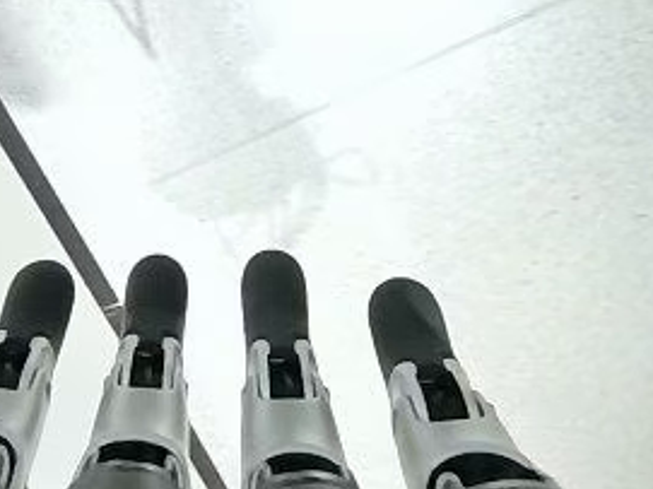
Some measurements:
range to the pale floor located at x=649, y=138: 64.7 cm
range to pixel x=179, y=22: 56.0 cm
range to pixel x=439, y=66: 60.2 cm
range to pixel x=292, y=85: 59.0 cm
